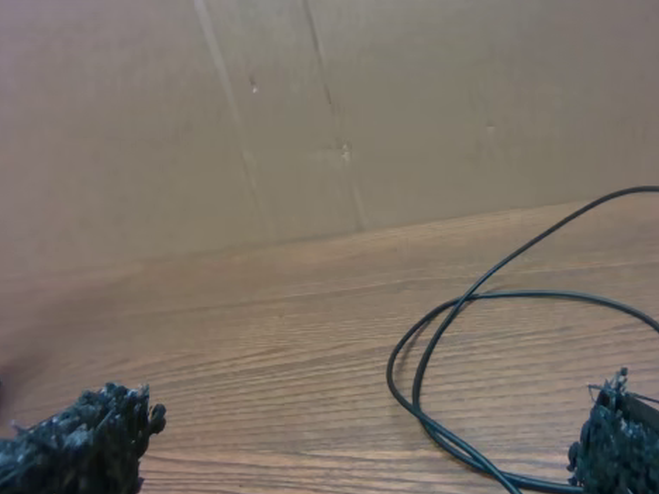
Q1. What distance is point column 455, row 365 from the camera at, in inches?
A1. I'd say 14.4 inches.

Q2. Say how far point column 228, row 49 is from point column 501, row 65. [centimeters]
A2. roughly 34.3 centimeters

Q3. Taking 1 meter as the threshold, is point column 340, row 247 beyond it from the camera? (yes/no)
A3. no

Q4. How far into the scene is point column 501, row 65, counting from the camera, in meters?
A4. Looks like 0.518 meters.

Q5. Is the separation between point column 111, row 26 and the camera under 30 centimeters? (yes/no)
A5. no

